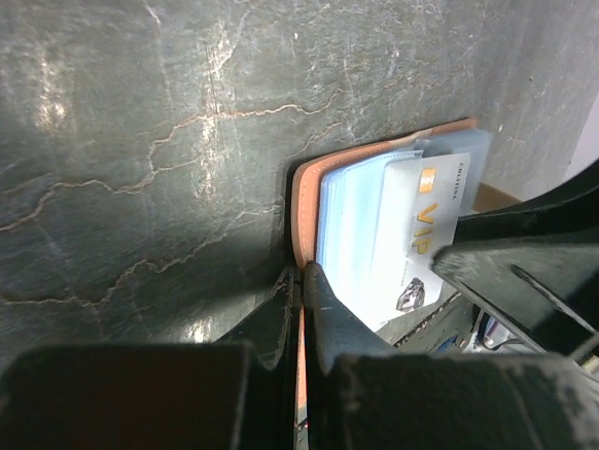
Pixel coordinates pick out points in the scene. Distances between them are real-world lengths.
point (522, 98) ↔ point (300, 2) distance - 26.2 cm.
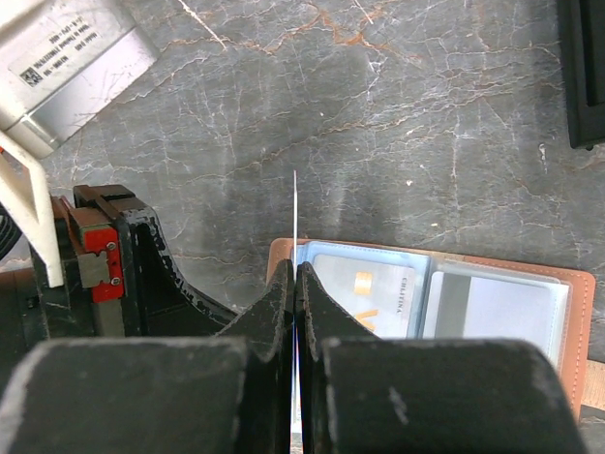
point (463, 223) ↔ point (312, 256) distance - 8.2 cm.
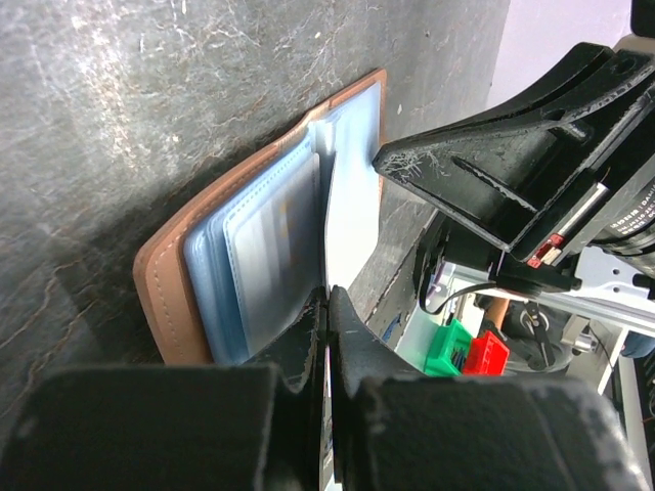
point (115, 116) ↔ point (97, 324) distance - 4.4 cm.
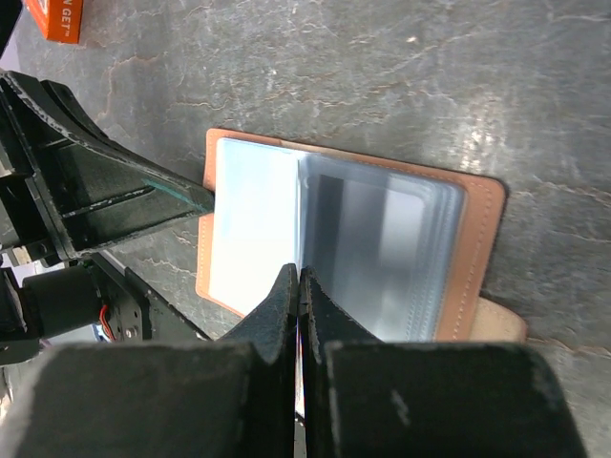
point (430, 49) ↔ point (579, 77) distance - 4.6 cm.
